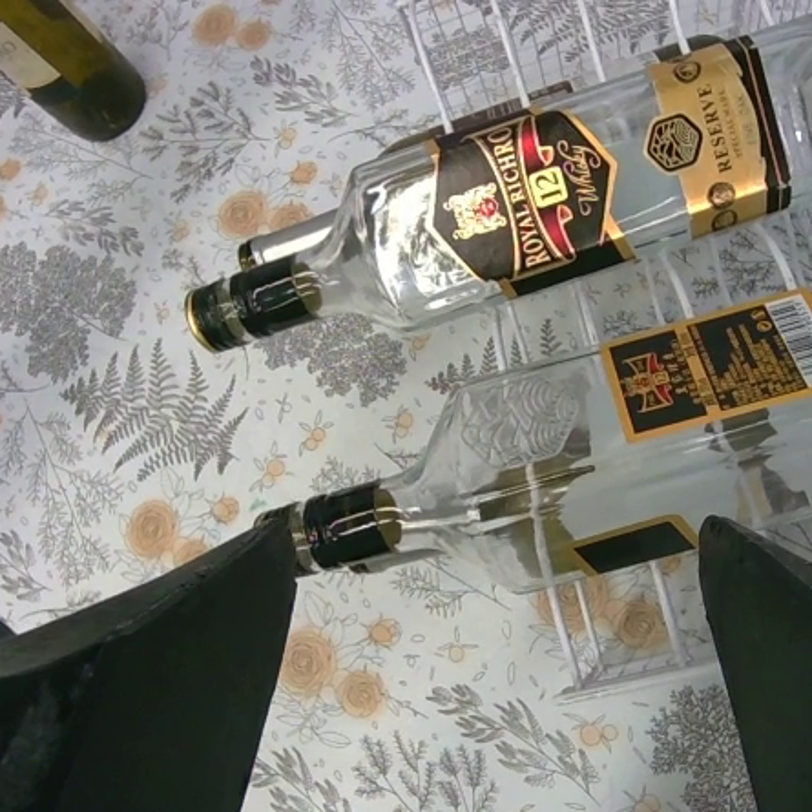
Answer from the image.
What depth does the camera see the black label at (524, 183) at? 0.256 m
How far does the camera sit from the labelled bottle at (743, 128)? 0.246 m
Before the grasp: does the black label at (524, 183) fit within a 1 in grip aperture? No
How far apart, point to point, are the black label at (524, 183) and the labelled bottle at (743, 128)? 0.078 m
